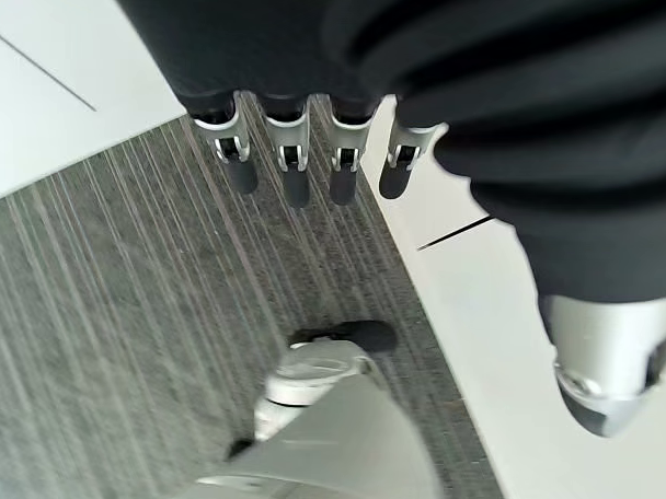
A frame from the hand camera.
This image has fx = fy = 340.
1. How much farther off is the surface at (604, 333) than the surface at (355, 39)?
0.021 m
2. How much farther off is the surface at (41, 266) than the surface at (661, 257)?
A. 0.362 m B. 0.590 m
B. 0.590 m
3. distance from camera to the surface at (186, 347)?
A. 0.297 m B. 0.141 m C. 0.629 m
C. 0.629 m
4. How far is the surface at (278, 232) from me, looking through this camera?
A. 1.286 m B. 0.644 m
B. 0.644 m
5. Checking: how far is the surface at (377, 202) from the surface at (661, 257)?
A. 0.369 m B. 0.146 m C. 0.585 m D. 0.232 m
C. 0.585 m
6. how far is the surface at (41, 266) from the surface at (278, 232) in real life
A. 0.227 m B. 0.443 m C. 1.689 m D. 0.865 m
B. 0.443 m
